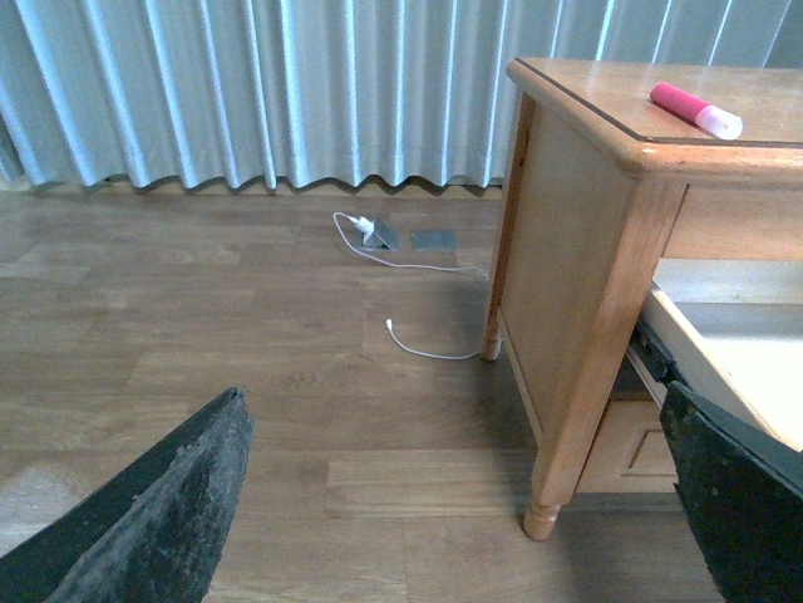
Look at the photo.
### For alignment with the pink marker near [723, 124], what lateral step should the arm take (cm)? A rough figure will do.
22 cm right

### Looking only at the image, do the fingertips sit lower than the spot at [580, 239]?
yes

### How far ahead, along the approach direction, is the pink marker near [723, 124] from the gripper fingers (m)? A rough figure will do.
0.29 m

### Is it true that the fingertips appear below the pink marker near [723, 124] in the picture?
yes

